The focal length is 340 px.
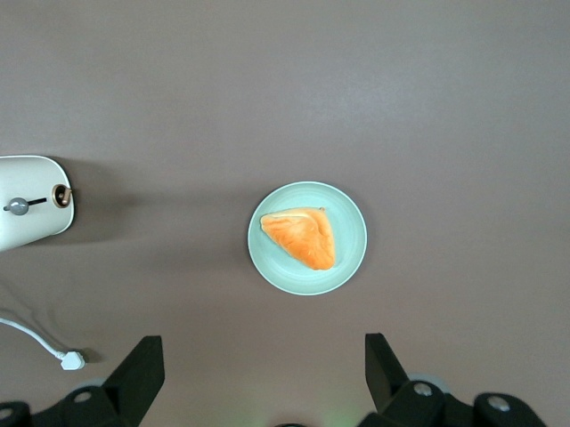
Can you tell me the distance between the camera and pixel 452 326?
2.064 feet

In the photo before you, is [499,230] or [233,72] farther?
[499,230]

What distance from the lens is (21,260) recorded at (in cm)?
62.4

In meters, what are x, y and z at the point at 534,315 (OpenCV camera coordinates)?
(0.449, 0.186, 0.621)

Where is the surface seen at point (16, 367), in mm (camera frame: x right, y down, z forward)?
(-535, 302, 669)

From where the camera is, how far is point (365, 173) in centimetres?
57.7

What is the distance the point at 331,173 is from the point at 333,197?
0.039 metres

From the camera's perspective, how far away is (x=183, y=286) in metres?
0.626

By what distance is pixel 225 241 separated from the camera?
0.607 m

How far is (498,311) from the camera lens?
2.038ft

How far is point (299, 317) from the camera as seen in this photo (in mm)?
632

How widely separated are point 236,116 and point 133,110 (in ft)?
0.566

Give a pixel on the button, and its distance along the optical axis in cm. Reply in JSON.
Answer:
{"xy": [16, 206], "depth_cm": 45.4}

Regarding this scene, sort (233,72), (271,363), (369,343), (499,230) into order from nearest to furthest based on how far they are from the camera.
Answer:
(369,343) → (233,72) → (499,230) → (271,363)

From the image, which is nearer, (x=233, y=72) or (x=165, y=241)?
(x=233, y=72)

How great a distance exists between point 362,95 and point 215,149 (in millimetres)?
257

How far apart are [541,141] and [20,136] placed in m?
0.872

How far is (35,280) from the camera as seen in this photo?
0.631m
